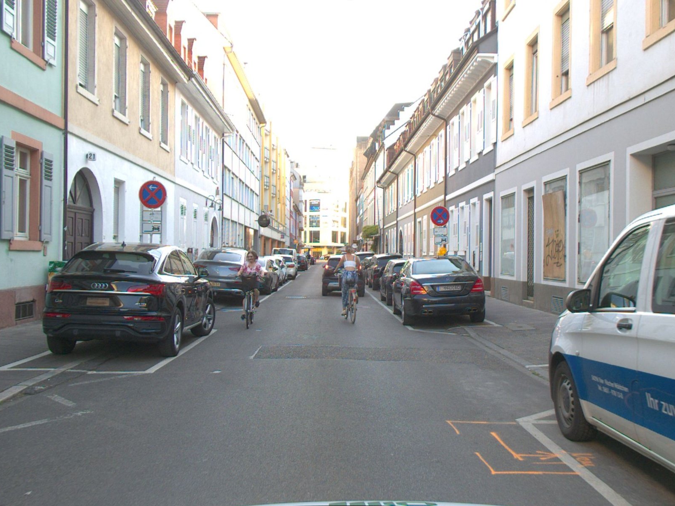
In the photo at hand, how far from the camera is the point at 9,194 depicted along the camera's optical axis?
12.9 metres

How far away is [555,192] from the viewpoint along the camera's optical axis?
54.5 ft

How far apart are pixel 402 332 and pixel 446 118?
19869mm

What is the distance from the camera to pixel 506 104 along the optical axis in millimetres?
22038

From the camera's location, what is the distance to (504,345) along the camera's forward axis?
11964 mm

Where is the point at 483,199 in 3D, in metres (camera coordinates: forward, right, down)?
(24.72, 5.31, -1.85)

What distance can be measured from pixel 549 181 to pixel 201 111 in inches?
739

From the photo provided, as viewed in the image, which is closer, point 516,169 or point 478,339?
point 478,339

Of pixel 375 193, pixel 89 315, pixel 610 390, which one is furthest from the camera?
pixel 375 193

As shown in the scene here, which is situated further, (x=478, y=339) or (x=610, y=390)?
(x=478, y=339)

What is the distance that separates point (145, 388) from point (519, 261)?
566 inches

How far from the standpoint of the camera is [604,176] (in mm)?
14900

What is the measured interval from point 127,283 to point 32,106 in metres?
5.81

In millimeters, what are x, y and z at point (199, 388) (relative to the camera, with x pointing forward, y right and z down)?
(7791, -1570, 1475)

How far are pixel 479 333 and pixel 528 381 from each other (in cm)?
545

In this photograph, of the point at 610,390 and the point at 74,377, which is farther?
the point at 74,377

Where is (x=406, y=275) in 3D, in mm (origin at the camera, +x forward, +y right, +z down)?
(16461, 1672, 532)

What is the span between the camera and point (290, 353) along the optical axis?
1070 centimetres

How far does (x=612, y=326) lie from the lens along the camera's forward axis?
16.2 feet

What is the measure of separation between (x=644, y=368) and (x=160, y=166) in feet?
71.0

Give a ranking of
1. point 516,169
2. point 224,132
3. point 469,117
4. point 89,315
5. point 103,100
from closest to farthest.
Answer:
point 89,315
point 103,100
point 516,169
point 469,117
point 224,132

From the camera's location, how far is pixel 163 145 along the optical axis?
2420 cm

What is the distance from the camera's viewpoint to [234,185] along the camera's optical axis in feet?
142
